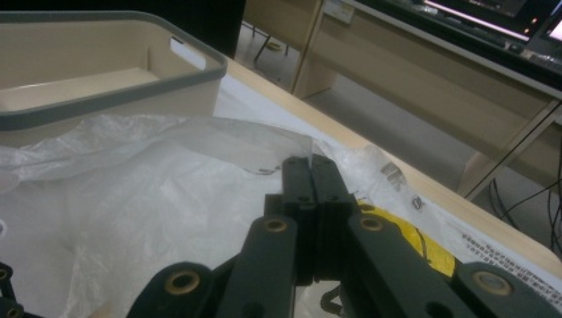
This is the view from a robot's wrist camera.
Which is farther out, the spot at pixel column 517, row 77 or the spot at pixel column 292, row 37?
The spot at pixel column 292, row 37

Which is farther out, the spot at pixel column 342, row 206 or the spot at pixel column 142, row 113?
The spot at pixel column 142, row 113

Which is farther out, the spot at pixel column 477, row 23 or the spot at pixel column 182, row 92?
The spot at pixel column 477, row 23

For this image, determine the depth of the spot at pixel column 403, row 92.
155.5 cm

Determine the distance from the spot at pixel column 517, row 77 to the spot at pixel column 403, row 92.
48.7 cm

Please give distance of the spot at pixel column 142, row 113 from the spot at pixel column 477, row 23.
185.0 cm

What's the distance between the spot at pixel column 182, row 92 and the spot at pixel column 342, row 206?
29.9 cm

